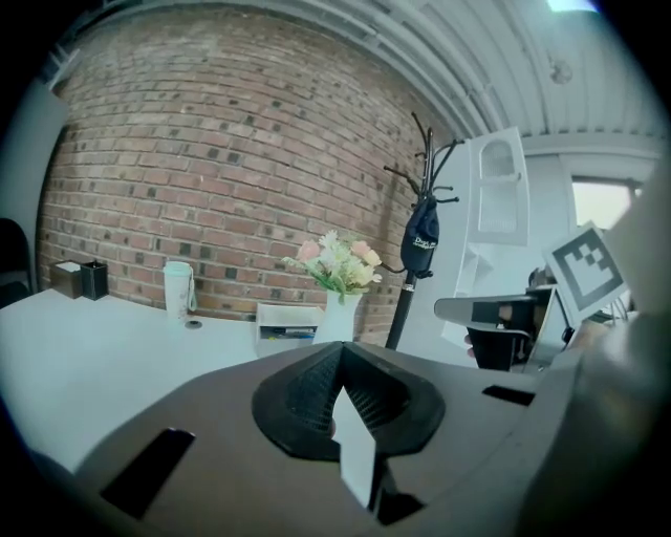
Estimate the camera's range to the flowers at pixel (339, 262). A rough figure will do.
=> Around 26 centimeters.
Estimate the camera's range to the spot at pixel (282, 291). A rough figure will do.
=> Around 61 centimeters.
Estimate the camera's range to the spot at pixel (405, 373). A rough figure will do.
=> Around 6 centimeters.
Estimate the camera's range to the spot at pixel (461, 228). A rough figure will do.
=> Around 69 centimeters.
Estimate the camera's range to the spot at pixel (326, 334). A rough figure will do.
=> Around 34 centimeters.
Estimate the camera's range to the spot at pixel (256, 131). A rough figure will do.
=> Around 45 centimeters.
